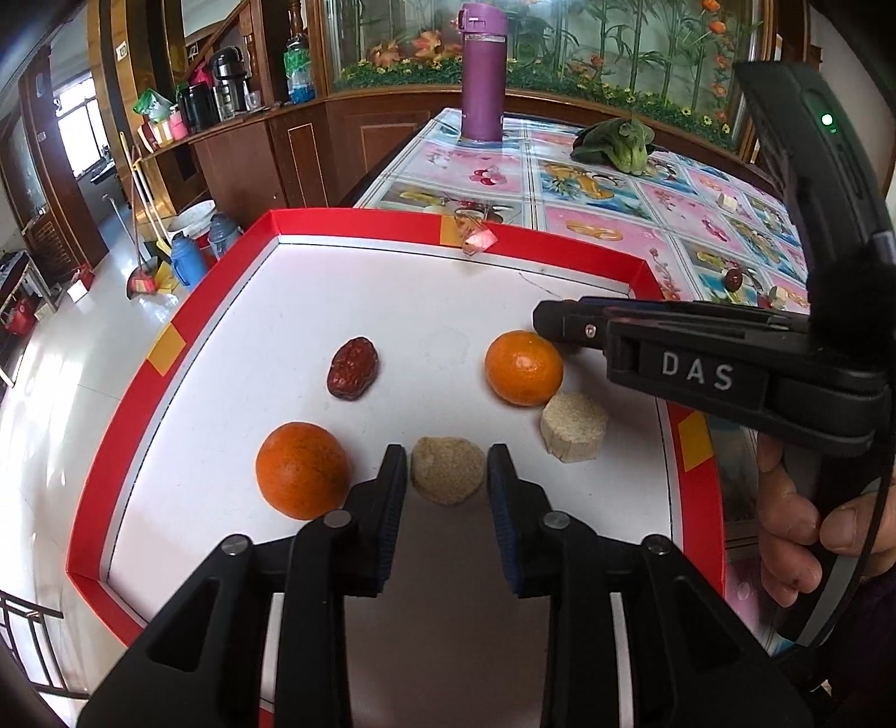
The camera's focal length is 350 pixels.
[INFO] true width of the dark red date @ 356,362 (cm): 2
[INFO] distance between the purple bottle @ 486,120 and the dark red date @ 356,362 (cm): 45
[INFO] depth at the dark red date @ 356,362 (cm): 14
[INFO] viewer distance to the purple bottle @ 486,120 (cm): 40
